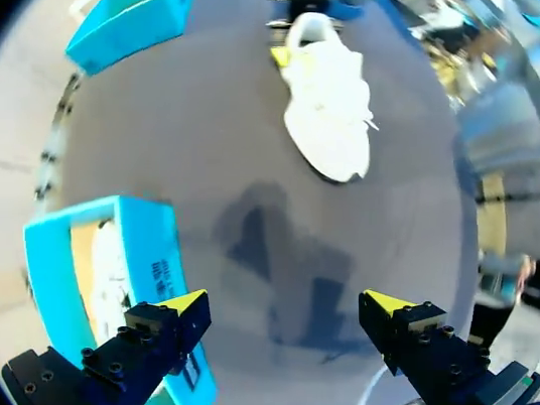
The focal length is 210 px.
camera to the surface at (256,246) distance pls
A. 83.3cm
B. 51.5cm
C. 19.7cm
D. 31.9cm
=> D.
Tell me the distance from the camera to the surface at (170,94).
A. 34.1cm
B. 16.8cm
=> A.
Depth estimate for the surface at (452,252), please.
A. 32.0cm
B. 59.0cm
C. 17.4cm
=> A.
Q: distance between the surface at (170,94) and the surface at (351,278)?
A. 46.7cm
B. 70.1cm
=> A.
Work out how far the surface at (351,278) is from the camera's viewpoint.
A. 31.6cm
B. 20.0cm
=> A.
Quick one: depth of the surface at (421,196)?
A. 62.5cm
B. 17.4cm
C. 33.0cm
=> C.
